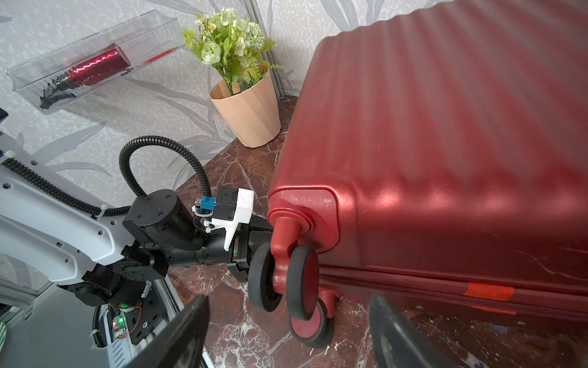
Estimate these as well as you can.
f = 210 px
Which one is closer up, the surface at [439, 107] or the surface at [364, 351]?
Answer: The surface at [439, 107].
Tell me the distance from the viewpoint to the surface at [98, 36]. Give it in cm.
Answer: 51.7 cm.
Answer this for the image: the surface at [453, 326] closer to the camera than the surface at [323, 135]? Reply YES or NO.
Answer: NO.
Range to the surface at [63, 122]? Give it in cm.
Answer: 52.5 cm.
how far away is the surface at [55, 242] from the camera in this shot
Give it in cm.
Answer: 29.2 cm.
What's the spatial distance between the surface at [323, 135] and the surface at [439, 107]? Give it in cm.
Answer: 9.7 cm.
